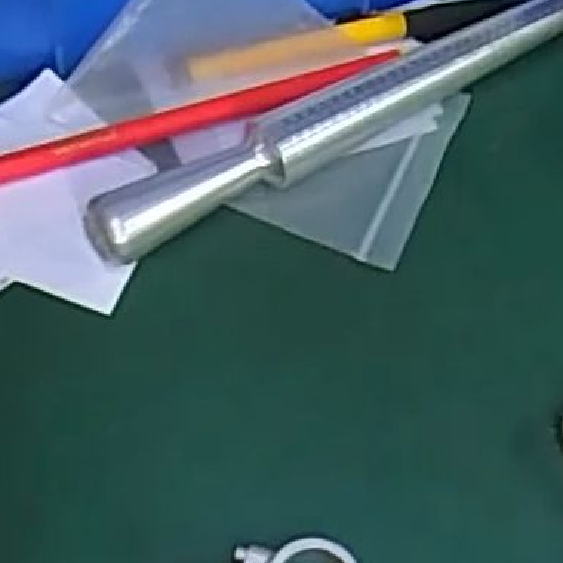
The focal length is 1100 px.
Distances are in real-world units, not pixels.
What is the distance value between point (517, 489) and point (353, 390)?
0.054 metres

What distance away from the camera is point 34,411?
1.030 ft

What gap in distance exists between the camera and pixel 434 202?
35.7 centimetres

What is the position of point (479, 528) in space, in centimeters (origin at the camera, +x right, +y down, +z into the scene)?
(5.4, 6.7, 30.4)

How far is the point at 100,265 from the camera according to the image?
0.334 m

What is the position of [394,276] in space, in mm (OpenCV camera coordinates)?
(36, -2, 346)

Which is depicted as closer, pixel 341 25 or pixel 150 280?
pixel 150 280

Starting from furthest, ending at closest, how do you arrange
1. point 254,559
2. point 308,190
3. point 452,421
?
point 308,190 → point 452,421 → point 254,559

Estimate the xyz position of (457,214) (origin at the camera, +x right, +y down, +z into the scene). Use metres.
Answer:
(0.057, -0.022, 0.358)

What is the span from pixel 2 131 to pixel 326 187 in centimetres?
10.7

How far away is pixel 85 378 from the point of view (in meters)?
0.322

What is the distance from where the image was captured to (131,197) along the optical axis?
1.087ft

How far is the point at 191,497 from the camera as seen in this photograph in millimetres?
300

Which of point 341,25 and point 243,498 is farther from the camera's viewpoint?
point 341,25

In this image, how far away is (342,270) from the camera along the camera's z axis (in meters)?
0.345

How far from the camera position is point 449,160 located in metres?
0.365

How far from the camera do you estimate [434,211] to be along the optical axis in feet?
1.167

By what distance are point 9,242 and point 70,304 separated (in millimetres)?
27

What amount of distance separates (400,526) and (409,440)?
2.6 cm

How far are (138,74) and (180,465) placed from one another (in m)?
0.132

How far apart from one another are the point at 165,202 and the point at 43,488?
9.1 cm

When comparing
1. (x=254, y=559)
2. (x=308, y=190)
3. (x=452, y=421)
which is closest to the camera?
(x=254, y=559)
